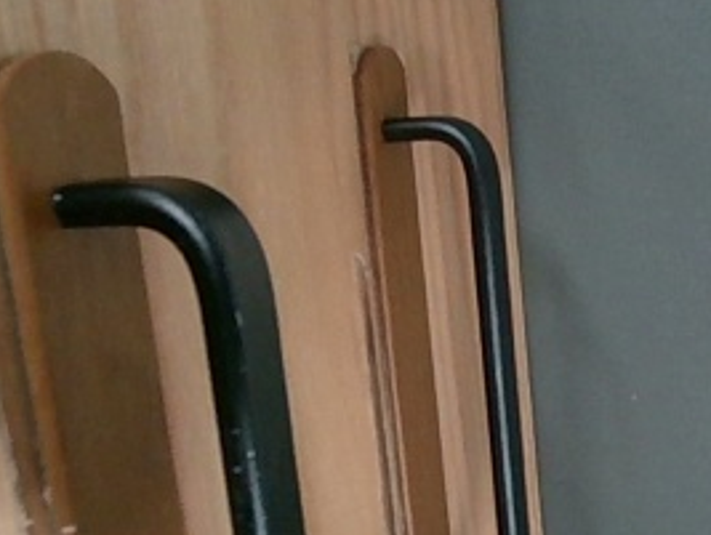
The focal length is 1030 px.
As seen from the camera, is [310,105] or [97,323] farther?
[310,105]

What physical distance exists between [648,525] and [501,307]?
0.181 meters

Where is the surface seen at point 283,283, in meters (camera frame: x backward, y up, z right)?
(-0.250, -0.004, -0.016)

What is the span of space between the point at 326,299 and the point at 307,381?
0.024m

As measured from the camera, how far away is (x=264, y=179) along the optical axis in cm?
24.4

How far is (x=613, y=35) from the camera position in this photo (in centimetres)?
40.3

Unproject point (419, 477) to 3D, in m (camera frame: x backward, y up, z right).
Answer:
(-0.323, -0.066, 0.021)

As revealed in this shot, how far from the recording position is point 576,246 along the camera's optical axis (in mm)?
426

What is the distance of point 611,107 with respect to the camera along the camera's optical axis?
40.9 cm

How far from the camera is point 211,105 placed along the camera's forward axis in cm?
22.6

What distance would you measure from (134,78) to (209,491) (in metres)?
0.081

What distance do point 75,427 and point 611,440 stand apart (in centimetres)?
30.5

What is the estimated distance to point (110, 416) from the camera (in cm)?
18.6

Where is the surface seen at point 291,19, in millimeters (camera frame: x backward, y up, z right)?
(-260, 61, -15)

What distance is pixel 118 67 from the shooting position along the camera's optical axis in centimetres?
19.7

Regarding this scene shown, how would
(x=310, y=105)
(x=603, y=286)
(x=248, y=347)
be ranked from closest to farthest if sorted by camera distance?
(x=248, y=347) < (x=310, y=105) < (x=603, y=286)

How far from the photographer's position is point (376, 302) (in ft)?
0.986

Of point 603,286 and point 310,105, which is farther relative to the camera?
point 603,286

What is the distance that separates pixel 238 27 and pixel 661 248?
0.234m

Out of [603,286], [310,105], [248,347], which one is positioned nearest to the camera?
[248,347]

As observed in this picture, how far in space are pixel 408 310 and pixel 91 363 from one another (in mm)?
147

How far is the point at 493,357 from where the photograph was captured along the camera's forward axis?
1.020ft
